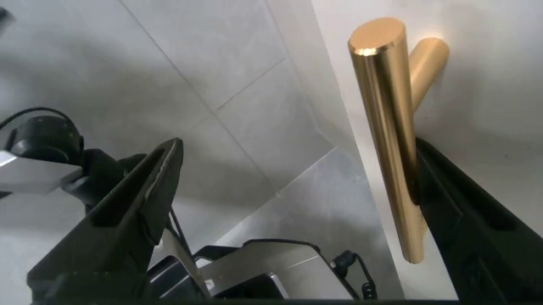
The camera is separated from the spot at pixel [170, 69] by 21.4 in.
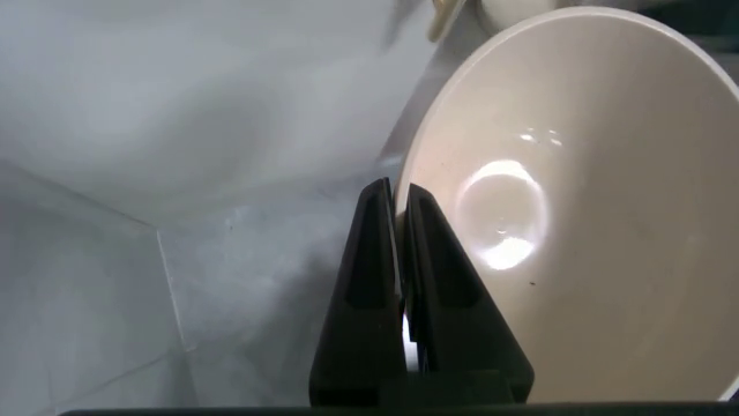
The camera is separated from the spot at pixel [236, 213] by 30.3 in.
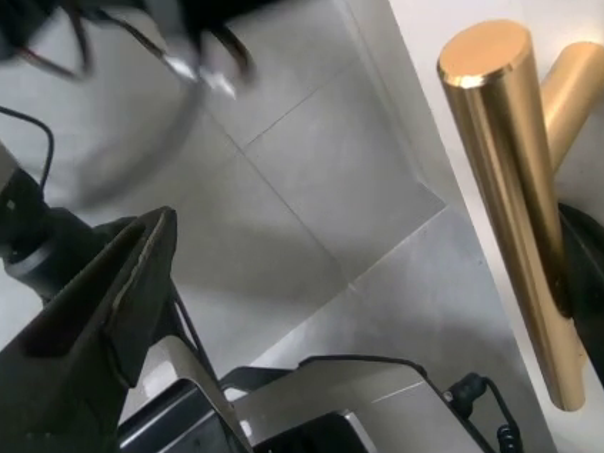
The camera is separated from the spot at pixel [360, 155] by 28.2 in.
